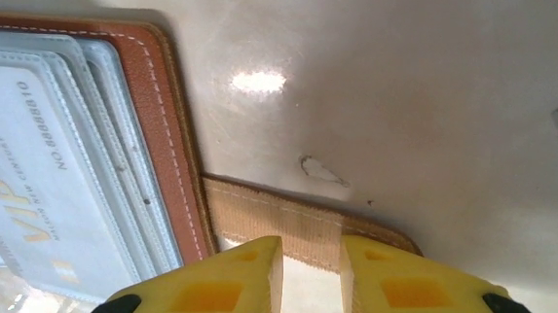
Which way should I jog the tool to line it up with the tan strap at (262, 212), left or right?
A) left
B) right
A
Which way should I jog the tool to line it up with the pale card at (56, 193), left or right?
A) right
B) left
B
What distance separates the pale card at (56, 193) from the camera?
A) 47.3 cm
B) 10.4 cm
C) 4.8 cm
D) 22.1 cm
B
Is the gripper going to be short of the tan strap at (262, 212) even after moving 2 cm in the direction it points?
A) Yes
B) No
B
